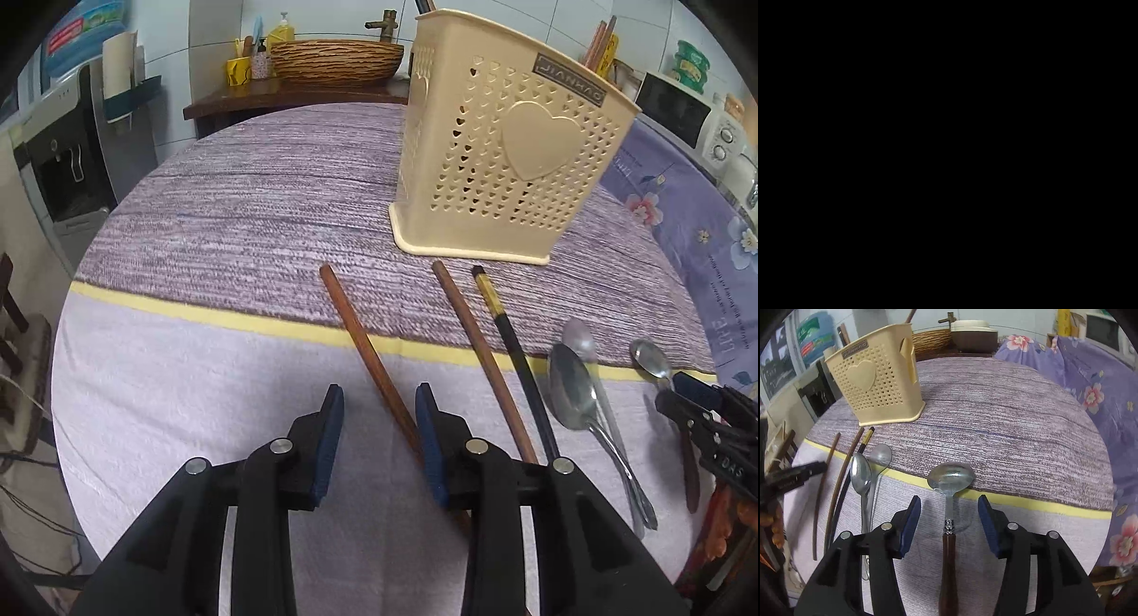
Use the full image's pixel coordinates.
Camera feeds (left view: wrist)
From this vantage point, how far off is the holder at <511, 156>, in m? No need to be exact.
0.13 meters
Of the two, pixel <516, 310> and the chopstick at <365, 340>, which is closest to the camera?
The chopstick at <365, 340>
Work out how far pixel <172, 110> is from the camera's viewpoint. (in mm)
501 millimeters
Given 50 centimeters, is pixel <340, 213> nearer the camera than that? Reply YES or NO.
YES
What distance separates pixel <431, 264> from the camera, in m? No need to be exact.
0.18 meters
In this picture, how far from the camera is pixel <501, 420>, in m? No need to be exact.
0.13 meters
